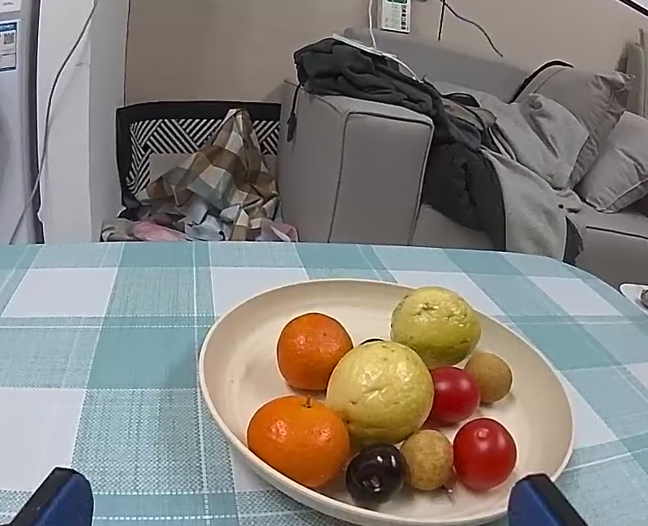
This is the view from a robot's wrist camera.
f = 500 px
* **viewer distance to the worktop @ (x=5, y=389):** 27 centimetres
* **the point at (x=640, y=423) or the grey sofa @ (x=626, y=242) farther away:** the grey sofa @ (x=626, y=242)
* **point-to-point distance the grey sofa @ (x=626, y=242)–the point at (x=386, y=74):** 92 centimetres
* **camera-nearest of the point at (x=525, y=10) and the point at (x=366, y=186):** the point at (x=366, y=186)
